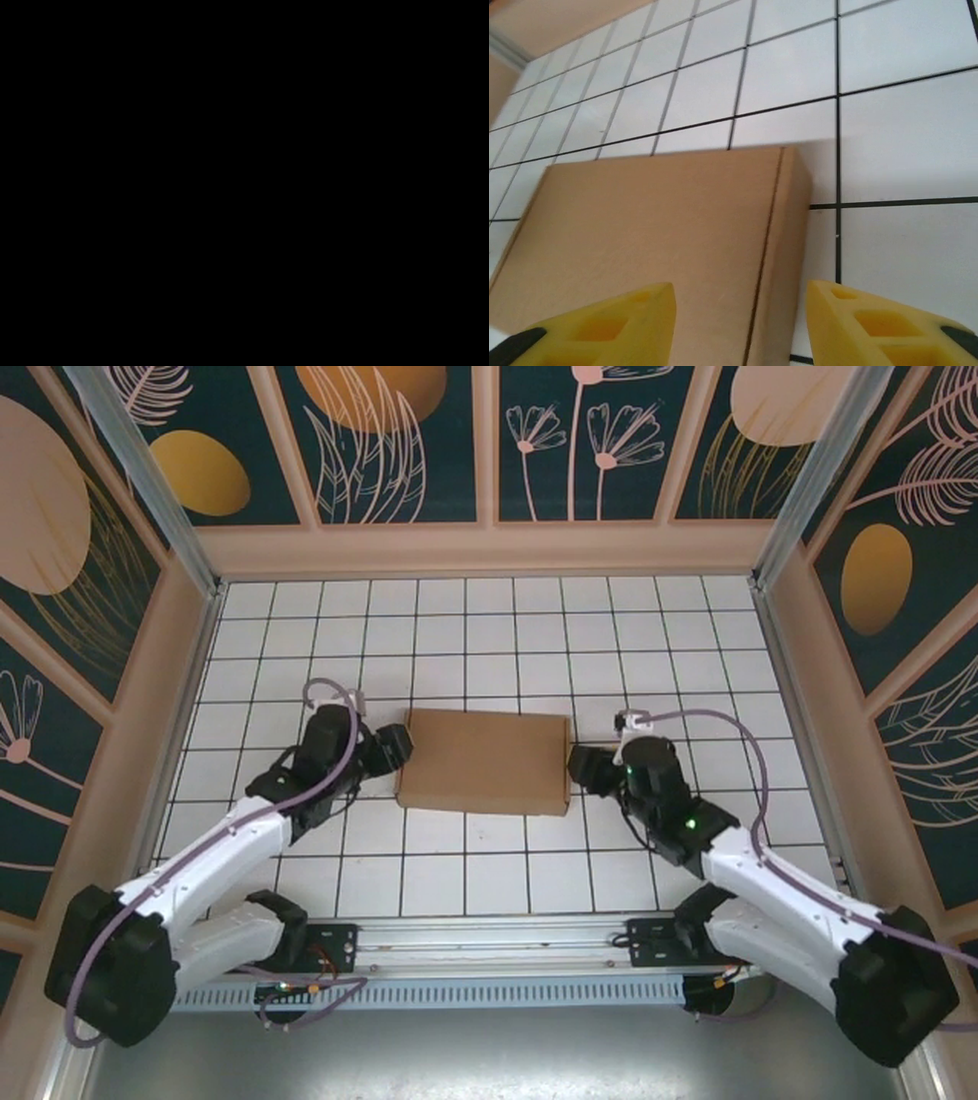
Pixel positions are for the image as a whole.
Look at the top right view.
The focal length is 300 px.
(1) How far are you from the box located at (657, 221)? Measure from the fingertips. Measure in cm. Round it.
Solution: 14 cm.
